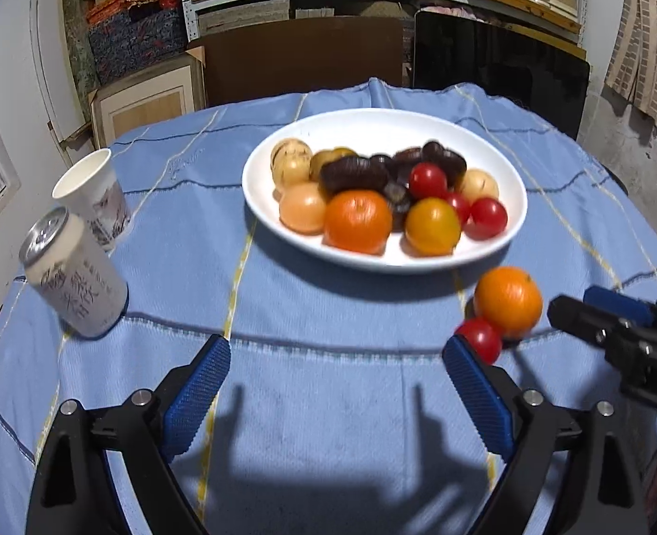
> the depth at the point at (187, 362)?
The depth is 0.163 m.
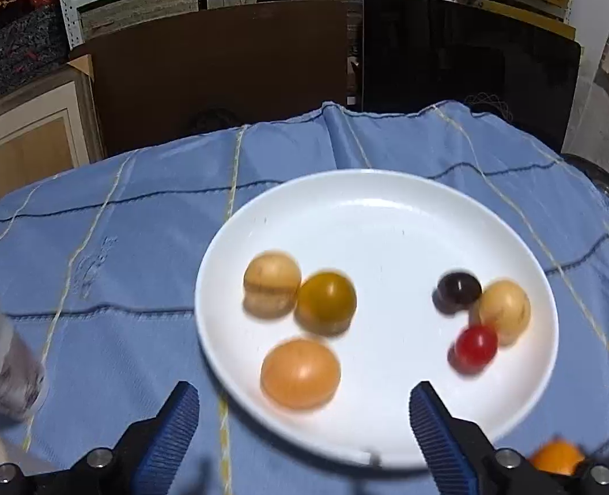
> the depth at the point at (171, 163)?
The depth is 0.414 m.
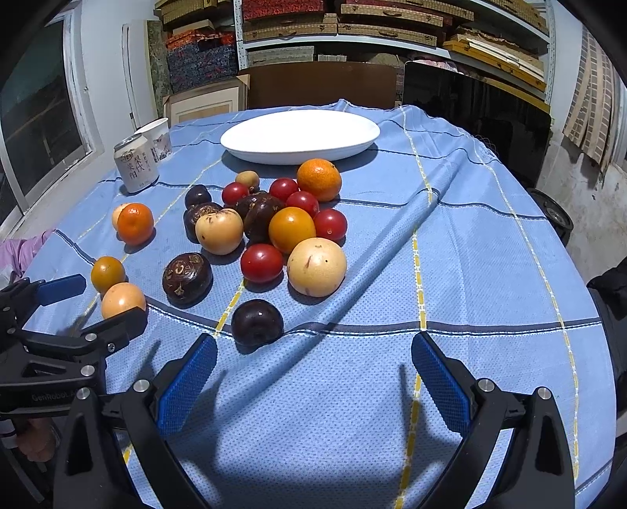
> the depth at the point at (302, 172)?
The depth is 0.228 m.
